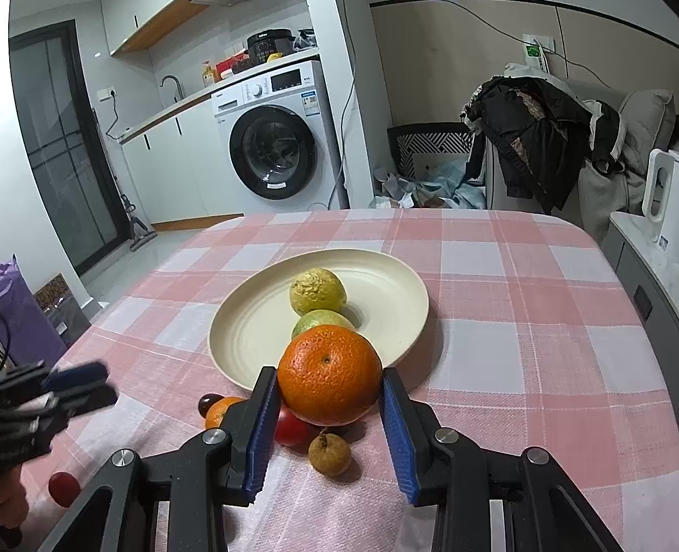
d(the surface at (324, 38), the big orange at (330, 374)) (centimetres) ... 147
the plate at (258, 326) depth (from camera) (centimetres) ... 29
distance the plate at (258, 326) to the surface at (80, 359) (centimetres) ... 28
